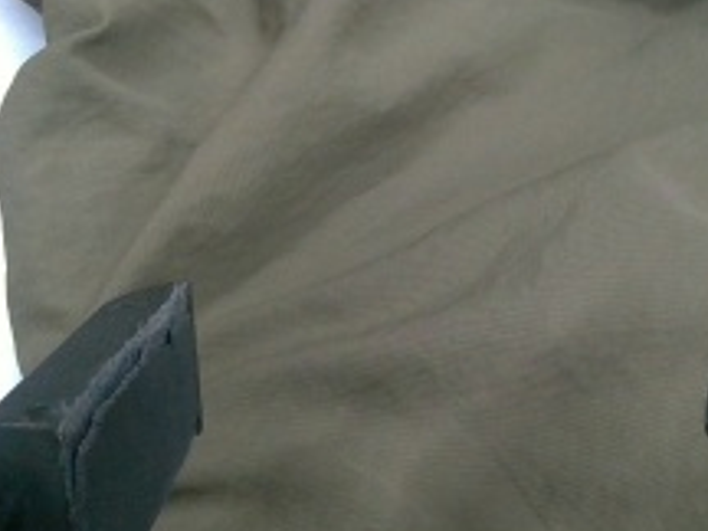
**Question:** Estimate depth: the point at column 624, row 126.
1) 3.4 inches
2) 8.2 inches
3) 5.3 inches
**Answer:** 2

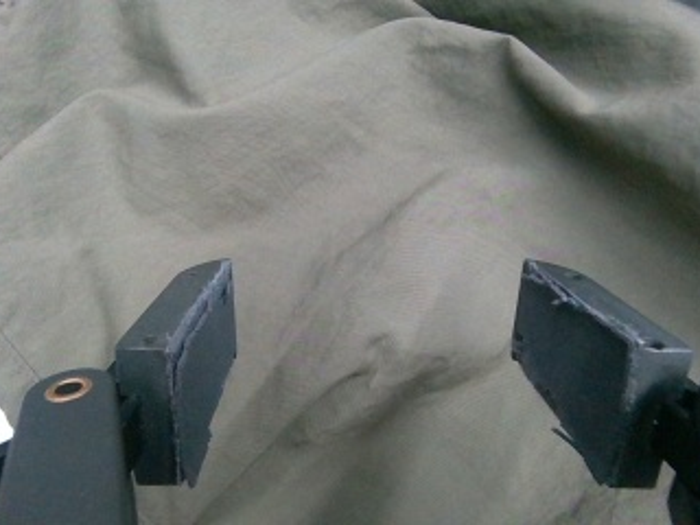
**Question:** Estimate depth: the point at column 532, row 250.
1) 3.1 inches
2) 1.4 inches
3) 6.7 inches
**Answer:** 3

